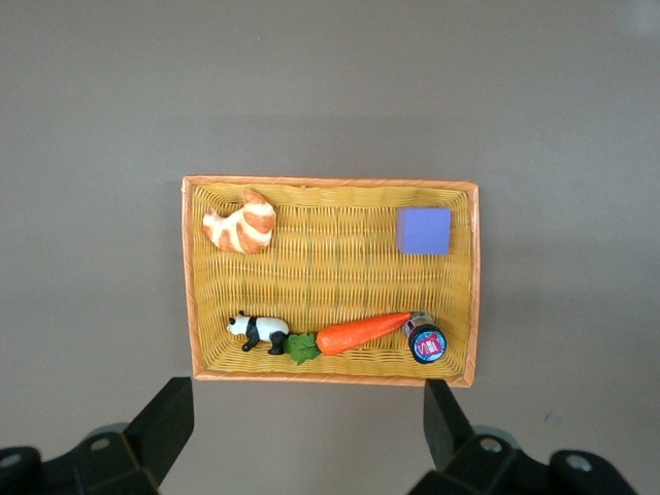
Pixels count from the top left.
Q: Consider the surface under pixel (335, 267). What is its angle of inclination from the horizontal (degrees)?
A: 1
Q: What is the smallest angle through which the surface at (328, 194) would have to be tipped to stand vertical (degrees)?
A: 27
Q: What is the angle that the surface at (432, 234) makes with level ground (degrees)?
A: 1
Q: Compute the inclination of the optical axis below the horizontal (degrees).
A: 84
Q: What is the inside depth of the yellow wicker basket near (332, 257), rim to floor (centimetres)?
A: 6.3
